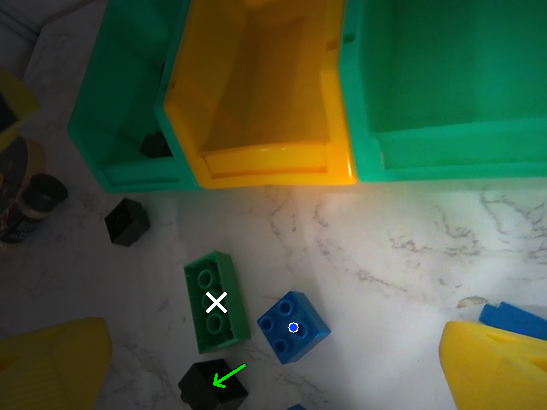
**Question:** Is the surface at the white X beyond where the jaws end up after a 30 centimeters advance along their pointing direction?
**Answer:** No

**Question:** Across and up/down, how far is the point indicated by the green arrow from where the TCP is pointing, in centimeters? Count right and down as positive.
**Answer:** [-3.9, +11.7]

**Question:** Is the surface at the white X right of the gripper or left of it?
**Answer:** left

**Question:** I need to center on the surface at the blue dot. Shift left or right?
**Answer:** right

